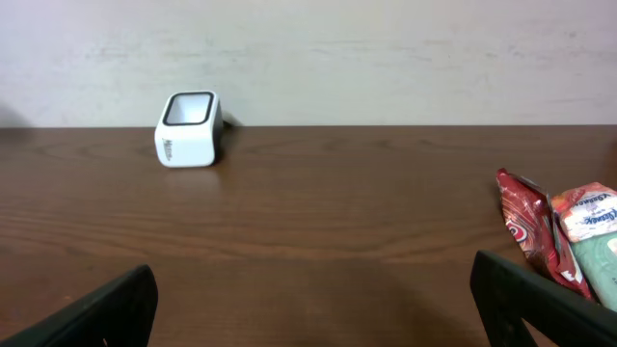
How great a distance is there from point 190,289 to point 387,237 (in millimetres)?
209

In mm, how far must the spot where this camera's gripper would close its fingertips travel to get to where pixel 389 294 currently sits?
218

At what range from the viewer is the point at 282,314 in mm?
269

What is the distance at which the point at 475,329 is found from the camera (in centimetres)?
25.2

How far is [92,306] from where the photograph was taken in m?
0.070

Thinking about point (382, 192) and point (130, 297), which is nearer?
point (130, 297)

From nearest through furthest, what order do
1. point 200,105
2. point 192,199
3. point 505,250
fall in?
1. point 505,250
2. point 192,199
3. point 200,105

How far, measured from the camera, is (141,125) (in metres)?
0.631

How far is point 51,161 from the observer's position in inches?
20.27

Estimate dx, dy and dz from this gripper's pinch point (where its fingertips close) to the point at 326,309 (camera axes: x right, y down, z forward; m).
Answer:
(0.018, 0.085, 0.177)

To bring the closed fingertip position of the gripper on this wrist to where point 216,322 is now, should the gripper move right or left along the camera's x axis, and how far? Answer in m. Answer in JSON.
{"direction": "left", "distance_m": 0.075}

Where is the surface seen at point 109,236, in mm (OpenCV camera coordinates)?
(-226, 74, 357)

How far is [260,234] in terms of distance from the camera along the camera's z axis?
356 millimetres

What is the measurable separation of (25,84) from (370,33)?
66.1cm

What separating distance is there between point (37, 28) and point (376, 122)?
0.632 meters

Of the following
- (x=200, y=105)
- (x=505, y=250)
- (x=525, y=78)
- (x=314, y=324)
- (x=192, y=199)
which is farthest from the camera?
(x=525, y=78)

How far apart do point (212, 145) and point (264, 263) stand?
21.8 centimetres

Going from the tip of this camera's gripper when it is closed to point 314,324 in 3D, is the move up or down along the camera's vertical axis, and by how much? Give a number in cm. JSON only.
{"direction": "down", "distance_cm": 9.2}

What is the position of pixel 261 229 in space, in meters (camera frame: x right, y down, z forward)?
(-0.051, 0.067, 0.362)

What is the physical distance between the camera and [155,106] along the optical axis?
1.991ft

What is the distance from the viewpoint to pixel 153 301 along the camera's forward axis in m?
0.095

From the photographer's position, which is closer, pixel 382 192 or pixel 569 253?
pixel 569 253

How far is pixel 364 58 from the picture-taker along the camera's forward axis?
0.540 metres

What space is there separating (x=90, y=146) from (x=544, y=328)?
668 mm

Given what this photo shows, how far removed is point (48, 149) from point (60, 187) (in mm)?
162

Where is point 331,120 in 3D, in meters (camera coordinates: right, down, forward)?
(0.049, -0.099, 0.604)

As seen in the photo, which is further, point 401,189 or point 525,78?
point 525,78
